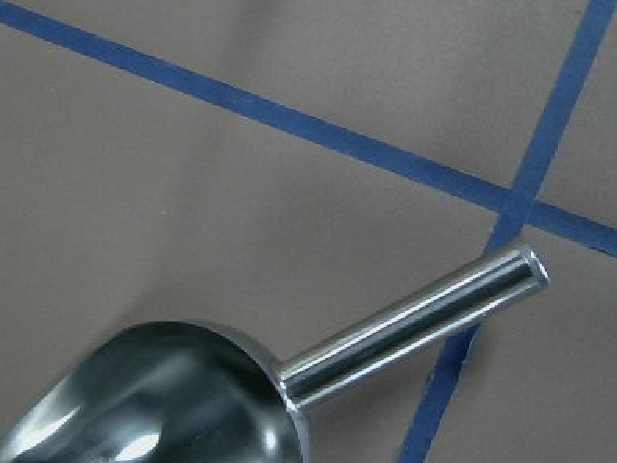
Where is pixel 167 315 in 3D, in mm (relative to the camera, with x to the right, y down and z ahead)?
(-59, 35, 302)

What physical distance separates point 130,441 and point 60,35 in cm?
17.8

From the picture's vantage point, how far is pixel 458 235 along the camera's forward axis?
0.956 ft

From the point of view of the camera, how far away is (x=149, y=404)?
0.274m

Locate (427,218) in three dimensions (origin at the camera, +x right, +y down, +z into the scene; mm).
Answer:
(47, -5, 293)

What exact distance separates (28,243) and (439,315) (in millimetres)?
181

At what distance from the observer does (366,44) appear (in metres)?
0.300

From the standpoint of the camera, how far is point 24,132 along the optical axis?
31.3cm

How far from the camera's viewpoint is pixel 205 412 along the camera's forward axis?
0.897 feet

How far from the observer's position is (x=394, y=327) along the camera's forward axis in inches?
9.60

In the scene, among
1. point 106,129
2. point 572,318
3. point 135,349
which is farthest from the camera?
point 106,129

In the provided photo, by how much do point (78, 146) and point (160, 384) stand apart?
11.2cm

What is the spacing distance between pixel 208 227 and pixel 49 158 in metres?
0.079

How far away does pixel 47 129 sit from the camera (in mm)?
312

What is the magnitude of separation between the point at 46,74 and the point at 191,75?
6.7 cm

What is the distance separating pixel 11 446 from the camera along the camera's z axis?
282 millimetres

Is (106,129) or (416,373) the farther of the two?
(106,129)

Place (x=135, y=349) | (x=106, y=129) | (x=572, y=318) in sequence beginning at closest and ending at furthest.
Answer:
1. (x=135, y=349)
2. (x=572, y=318)
3. (x=106, y=129)

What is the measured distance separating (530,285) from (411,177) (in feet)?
0.253

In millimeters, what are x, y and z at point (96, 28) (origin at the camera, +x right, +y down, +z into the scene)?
(-94, -89, 313)

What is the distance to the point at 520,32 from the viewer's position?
29.5 cm

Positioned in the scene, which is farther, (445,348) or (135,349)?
(445,348)

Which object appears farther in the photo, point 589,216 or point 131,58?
point 131,58
